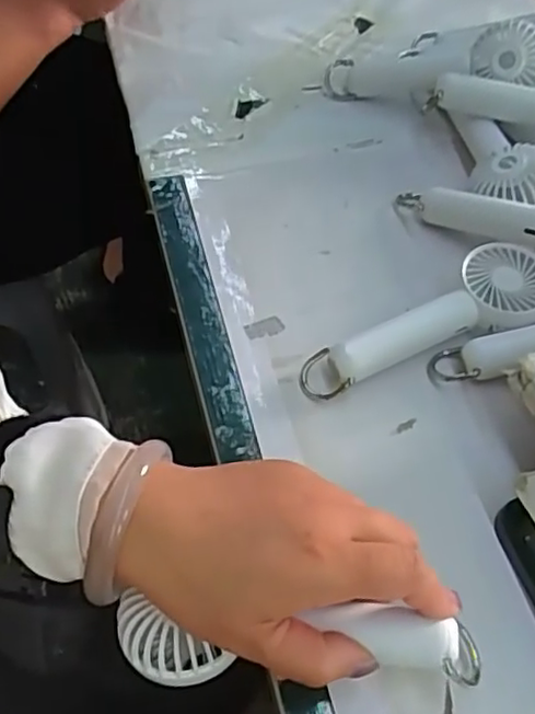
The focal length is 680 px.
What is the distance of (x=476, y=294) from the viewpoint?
401 mm

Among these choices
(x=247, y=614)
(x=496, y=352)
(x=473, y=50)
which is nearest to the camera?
(x=247, y=614)

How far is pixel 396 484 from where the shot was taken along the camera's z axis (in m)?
0.361

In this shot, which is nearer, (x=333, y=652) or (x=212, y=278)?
(x=333, y=652)

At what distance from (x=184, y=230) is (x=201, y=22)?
0.738 feet

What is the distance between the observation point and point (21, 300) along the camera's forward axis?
2.782 feet

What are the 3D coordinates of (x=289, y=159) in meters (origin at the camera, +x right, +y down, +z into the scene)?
(0.017, -0.145, 0.510)

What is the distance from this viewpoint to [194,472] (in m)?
0.289

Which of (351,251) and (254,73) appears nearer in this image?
(351,251)

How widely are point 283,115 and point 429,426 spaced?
0.288 m

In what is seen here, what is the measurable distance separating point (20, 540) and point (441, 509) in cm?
20.6

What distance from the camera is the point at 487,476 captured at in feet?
1.174

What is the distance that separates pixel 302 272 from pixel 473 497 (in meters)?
0.178

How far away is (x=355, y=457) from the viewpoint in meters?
0.367

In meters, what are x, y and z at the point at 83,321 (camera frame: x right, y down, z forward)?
(-0.356, -0.067, 1.345)

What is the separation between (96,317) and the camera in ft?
4.414

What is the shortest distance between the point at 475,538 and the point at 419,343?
0.116 m

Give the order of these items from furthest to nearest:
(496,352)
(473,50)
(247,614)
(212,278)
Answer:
(473,50)
(212,278)
(496,352)
(247,614)

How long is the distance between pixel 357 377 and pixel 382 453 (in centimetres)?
4.6

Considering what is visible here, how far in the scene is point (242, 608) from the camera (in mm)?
252

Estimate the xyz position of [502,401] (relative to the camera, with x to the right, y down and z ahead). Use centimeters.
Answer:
(13.6, 2.6, 38.6)

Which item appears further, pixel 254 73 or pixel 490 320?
pixel 254 73

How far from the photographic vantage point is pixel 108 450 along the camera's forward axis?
0.913 ft
